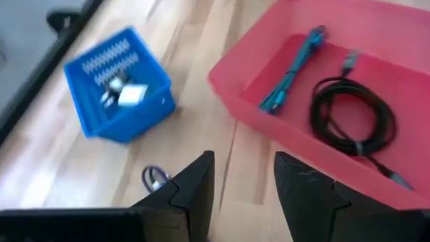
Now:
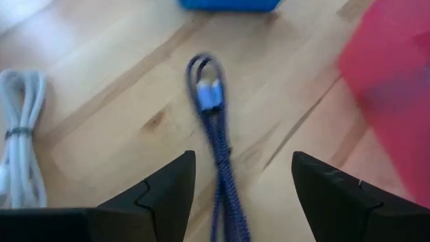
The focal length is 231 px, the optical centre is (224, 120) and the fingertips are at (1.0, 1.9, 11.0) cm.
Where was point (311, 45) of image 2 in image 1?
[209, 114]
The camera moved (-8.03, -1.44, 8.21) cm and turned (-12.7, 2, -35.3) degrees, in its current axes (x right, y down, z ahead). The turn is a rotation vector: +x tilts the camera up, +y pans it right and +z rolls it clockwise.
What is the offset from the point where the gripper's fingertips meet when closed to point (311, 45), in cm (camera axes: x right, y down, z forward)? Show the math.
Match in image 1: (209, 114)
Lens distortion: small
Without the rotation = (209, 114) rotated by (12.7, -2, 35.3) degrees = (223, 54)
Parallax in x = 223 - 311 = -88 px
Pixels from centre = 223 - 224 = -1 px
Depth = (focal length * move right - pixels from centre * move ahead) / parallax = (231 * (-8.03) - (-1) * 8.21) / (-88) = (-1854.93 - (-8.21)) / (-88) = -1846.72 / (-88) = 21.0 cm
Right of the camera ~ 8.0 cm
Down from the camera ~ -6.9 cm
From the fingertips = (right, down, depth) - fingertips = (8.0, -6.9, 21.0) - (1.0, 1.9, 11.0) = (7.0, -8.8, 10.0) cm
Between the fingers? no
